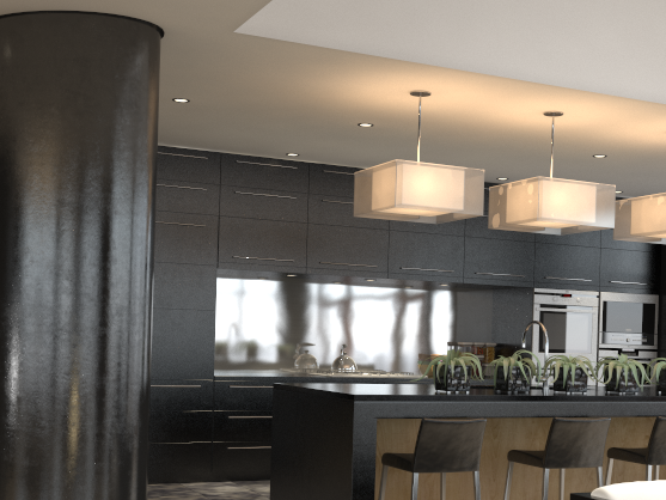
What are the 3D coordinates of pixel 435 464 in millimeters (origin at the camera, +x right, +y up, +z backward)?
(514, -1075, -5205)

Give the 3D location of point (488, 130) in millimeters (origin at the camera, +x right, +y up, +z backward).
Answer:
(1025, 779, -6980)

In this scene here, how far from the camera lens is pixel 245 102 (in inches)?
255

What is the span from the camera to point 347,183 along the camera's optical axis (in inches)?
338

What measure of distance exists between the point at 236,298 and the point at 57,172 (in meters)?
4.18

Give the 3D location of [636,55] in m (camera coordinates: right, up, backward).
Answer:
(1.71, 1.09, -5.94)

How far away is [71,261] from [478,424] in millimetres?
2112

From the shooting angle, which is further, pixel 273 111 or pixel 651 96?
pixel 273 111

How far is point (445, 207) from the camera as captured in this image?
226 inches

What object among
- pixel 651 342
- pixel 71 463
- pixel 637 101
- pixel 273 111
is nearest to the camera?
pixel 71 463

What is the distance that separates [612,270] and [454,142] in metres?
2.89

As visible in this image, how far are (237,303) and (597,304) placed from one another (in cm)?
326

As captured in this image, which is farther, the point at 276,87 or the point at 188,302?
the point at 188,302

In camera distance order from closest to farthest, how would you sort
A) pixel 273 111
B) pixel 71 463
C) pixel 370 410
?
pixel 71 463 → pixel 370 410 → pixel 273 111

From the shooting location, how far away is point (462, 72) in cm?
553

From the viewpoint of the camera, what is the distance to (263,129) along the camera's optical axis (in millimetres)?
7290

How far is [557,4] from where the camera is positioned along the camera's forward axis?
226 inches

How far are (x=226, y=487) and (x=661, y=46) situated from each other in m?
4.30

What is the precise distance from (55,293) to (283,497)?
193 cm

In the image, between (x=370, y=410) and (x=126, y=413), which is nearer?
(x=126, y=413)

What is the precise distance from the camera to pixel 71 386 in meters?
4.70

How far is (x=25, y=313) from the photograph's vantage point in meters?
4.77

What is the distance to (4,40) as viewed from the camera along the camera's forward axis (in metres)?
4.95
